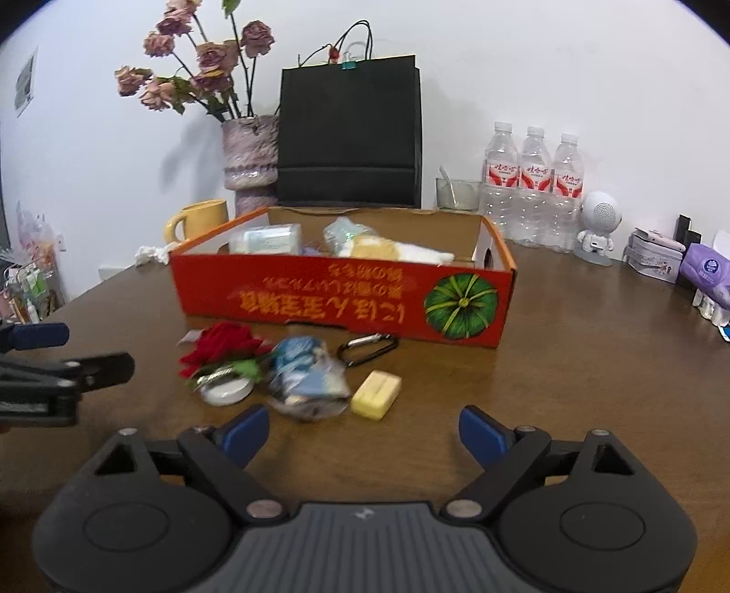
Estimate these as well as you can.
In this photo, does the red cardboard box at x=347, y=301 lie less than 0.2 m from the point the shot was taken from? True or false?
=> False
Guess how far the black carabiner at x=367, y=349 is from the lens. Measure in metres.
=> 0.280 m
Please tell me the depth of the crumpled blue-white packet at x=306, y=370 as seen from the camera. Measure in metres.
=> 0.222 m
Can you tell how far the white round lid at x=227, y=391 is from the camera in metres?
=> 0.217 m
How far does the black paper bag at x=349, y=132 lie from the point of view of this shot in metres?
=> 0.507 m
What's the camera depth reading for the spot at x=350, y=41 in metres?
=> 0.502 m
Tell me: the yellow mug at x=201, y=219 or the yellow block at x=377, y=393, which is nearer the camera?
=> The yellow block
